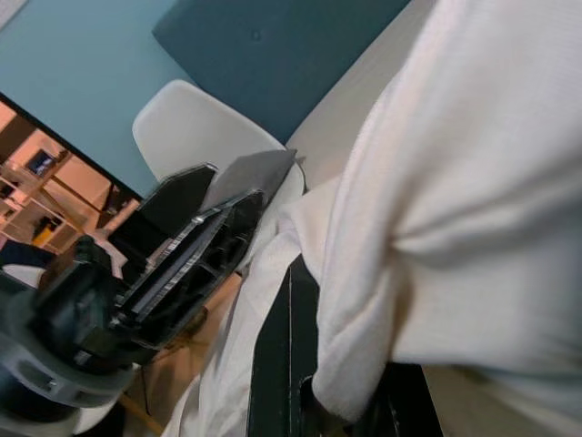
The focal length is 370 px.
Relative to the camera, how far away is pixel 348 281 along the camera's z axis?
0.062 metres

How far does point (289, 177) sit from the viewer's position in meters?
0.921

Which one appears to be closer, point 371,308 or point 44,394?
point 371,308

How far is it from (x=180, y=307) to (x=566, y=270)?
122 mm

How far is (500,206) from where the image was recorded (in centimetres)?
6.5

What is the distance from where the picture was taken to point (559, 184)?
0.062m

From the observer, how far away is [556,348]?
68 mm

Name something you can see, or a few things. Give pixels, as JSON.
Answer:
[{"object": "white moulded chair", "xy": [195, 136]}]

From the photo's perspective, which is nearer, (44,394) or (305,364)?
(305,364)

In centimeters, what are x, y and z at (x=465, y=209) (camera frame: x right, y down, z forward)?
(3.1, -0.1, 6.6)

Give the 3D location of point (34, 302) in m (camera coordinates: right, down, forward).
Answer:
(-0.104, 0.036, 0.148)

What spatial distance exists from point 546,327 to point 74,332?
0.505 ft

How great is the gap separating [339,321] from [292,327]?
1.2 cm

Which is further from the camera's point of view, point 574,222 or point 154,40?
point 154,40

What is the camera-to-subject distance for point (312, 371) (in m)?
0.062

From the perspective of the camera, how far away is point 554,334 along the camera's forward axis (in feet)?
0.222

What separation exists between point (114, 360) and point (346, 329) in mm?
126

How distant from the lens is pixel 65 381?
14.3 cm
